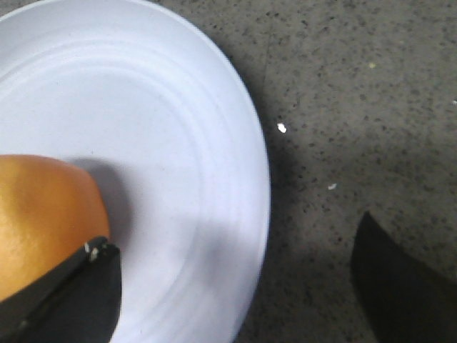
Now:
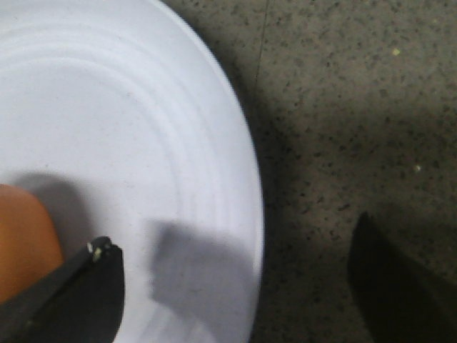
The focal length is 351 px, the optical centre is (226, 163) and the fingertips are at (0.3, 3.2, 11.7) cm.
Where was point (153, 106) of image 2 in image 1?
[180, 105]
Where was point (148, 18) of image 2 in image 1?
[179, 37]
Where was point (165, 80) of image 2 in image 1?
[191, 85]
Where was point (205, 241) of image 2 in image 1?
[220, 224]
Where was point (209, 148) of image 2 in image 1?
[226, 139]
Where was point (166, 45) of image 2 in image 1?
[193, 57]
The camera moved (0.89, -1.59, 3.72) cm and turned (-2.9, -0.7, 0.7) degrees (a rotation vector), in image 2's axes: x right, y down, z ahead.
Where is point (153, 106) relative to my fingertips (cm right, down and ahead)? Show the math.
Same point in image 1: (180, 105)
Lens distortion: small
Corrected for the turn = (180, 105) rotated by (2.9, 0.7, -0.7) degrees = (183, 87)
Parallax in x = 183 − 153 = 30 px
Pixels from centre = 183 − 226 = -43 px
Depth = (focal length × move right − pixels from centre × move ahead) ÷ parallax = (351 × 0.89 − (-43) × 3.72) ÷ 30 = (312.39 − (-159.96)) ÷ 30 = 472.35 ÷ 30 = 15.7 cm
Right of the camera = (x − centre x) × depth ÷ focal length = (153 − 226) × 15.7 ÷ 351 = -3.3 cm
Down from the camera = (y − centre y) × depth ÷ focal length = (106 − 163) × 15.7 ÷ 351 = -2.5 cm
Offset = (right, down, depth) − fingertips = (-3.3, -2.5, 15.7) − (0.3, 3.2, 11.7) = (-3.6, -5.7, 4.0) cm
Between the fingers? no
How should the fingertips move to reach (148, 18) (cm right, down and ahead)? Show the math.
Same point in image 1: (179, 37)
Lens distortion: small
Corrected for the turn = (179, 37) rotated by (2.9, 0.7, -0.7) degrees = (181, 17)
Parallax in x = 181 − 148 = 33 px
Pixels from centre = 181 − 226 = -45 px
Depth = (focal length × move right − pixels from centre × move ahead) ÷ parallax = (351 × 0.89 − (-45) × 3.72) ÷ 33 = (312.39 − (-167.4)) ÷ 33 = 479.79 ÷ 33 = 14.5 cm
Right of the camera = (x − centre x) × depth ÷ focal length = (148 − 226) × 14.5 ÷ 351 = -3.2 cm
Down from the camera = (y − centre y) × depth ÷ focal length = (18 − 163) × 14.5 ÷ 351 = -6.0 cm
Offset = (right, down, depth) − fingertips = (-3.2, -6.0, 14.5) − (0.3, 3.2, 11.7) = (-3.5, -9.2, 2.8) cm
Between the fingers? no
